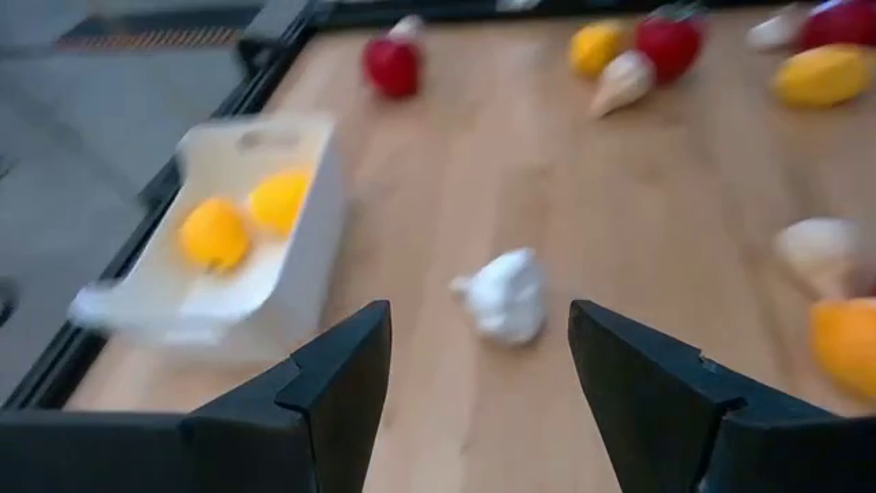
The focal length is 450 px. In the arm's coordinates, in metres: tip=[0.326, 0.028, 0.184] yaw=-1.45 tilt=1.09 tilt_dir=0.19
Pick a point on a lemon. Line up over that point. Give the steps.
Lemon: at (214, 234)
Where the gripper would land: below the picture
Error right in the picture ≈ -0.213 m
Error up in the picture ≈ 0.188 m
Picture right, in the arm's axes = (cos(yaw), sin(yaw)) = (cos(-1.45), sin(-1.45)) = (0.121, -0.993)
Picture up, in the arm's axes = (-sin(yaw), cos(yaw)) = (0.993, 0.121)
Move = error right · picture right + error up · picture up = -0.213 · (0.121, -0.993) + 0.188 · (0.993, 0.121) = (0.161, 0.234) m
Goal = tip + move = (0.326, 0.028) + (0.161, 0.234) = (0.487, 0.262) m
Distance to move = √(0.161² + 0.234²) = 0.284 m
Lined up to begin with (within 0.02 m)? 0.284 ≥ 0.02, so no
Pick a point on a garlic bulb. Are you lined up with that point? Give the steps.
Garlic bulb: at (627, 74)
Where the gripper would land: below the picture
Error right in the picture ≈ 0.151 m
Error up in the picture ≈ 0.348 m
Picture right, in the arm's axes = (cos(yaw), sin(yaw)) = (cos(-1.45), sin(-1.45)) = (0.121, -0.993)
Picture up, in the arm's axes = (-sin(yaw), cos(yaw)) = (0.993, 0.121)
Move = error right · picture right + error up · picture up = 0.151 · (0.121, -0.993) + 0.348 · (0.993, 0.121) = (0.364, -0.108) m
Goal = tip + move = (0.326, 0.028) + (0.364, -0.108) = (0.690, -0.080) m
Distance to move = √(0.364² + (-0.108)²) = 0.380 m
Lined up (within 0.02 m)? 0.380 ≥ 0.02, so no
